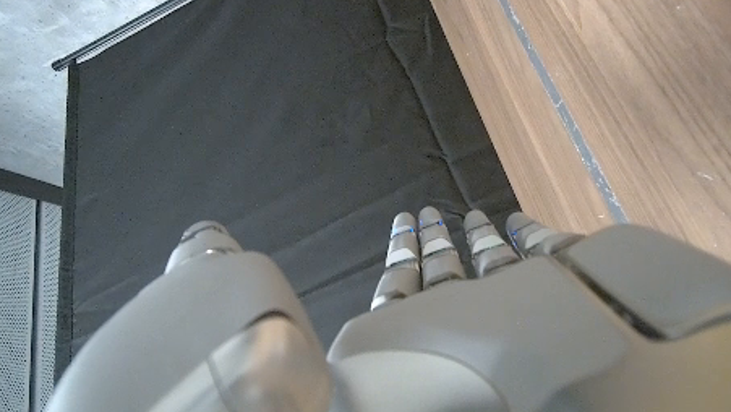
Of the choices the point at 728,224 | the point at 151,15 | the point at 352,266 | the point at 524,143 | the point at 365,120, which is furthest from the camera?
the point at 151,15

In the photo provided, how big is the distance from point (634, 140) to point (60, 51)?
1362mm

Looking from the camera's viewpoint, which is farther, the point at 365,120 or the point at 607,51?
the point at 365,120

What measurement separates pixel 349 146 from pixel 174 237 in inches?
14.71

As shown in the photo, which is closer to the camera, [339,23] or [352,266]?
[352,266]

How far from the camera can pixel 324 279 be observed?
612 millimetres

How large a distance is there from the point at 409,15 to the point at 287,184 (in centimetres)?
39.6

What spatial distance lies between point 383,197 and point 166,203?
44.8cm

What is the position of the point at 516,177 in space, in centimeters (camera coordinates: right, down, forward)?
(22.5, -3.9, 51.7)

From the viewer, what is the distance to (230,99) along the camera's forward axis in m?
0.787

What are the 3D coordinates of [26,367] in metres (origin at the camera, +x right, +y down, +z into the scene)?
(-1.109, 0.485, 1.306)

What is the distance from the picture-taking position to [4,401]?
123.2 centimetres

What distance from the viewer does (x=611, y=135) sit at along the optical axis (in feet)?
0.816

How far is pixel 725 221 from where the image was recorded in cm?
17.6

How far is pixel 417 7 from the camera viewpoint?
71.5 cm

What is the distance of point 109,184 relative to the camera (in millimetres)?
816

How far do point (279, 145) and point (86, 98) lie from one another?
56.5 centimetres

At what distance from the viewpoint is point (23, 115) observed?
1.209 m

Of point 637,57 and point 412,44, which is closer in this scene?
point 637,57

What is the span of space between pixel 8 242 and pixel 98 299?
0.966 metres

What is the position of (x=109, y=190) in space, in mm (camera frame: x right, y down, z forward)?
(-538, -32, 810)

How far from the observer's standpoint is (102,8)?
986 millimetres

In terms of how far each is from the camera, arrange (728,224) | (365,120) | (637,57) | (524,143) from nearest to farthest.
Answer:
(728,224) → (637,57) → (524,143) → (365,120)
